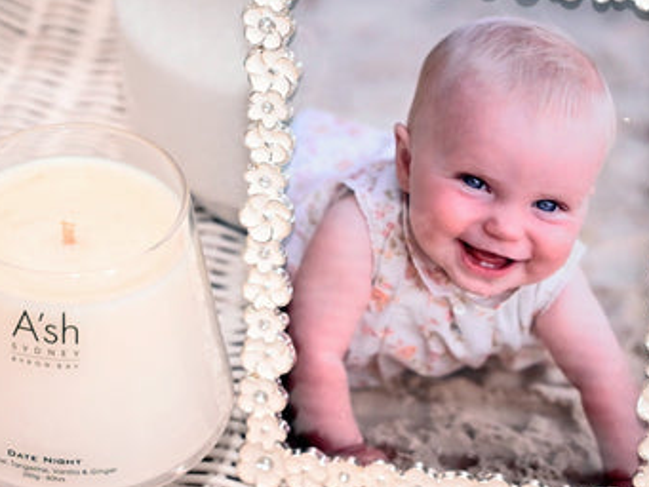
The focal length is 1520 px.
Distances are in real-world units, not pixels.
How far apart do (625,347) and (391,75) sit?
138mm

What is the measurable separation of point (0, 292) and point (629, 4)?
0.80 feet

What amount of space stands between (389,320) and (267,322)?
5 centimetres

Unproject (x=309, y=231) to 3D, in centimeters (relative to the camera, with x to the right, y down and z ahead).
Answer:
(-1, 0, 59)

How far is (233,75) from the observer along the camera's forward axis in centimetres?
64

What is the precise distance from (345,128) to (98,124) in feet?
0.31

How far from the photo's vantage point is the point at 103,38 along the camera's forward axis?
82cm

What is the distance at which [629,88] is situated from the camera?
21.7 inches

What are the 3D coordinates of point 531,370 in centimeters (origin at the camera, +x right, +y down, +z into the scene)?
(8, 5, 59)

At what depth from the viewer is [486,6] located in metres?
0.56

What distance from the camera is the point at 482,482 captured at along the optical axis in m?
0.59

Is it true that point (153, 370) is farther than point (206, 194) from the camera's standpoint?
No

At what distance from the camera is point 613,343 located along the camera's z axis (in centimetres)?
58

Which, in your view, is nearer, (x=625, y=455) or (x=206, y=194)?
(x=625, y=455)

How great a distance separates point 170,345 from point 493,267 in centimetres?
12

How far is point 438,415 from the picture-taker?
0.60m

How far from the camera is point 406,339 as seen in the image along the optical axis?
0.59m

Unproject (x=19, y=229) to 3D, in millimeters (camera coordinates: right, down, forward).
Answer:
(-110, -5, 551)

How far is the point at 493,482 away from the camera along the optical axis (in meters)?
0.59

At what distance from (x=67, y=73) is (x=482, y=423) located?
1.07ft

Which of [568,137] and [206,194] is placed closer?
[568,137]
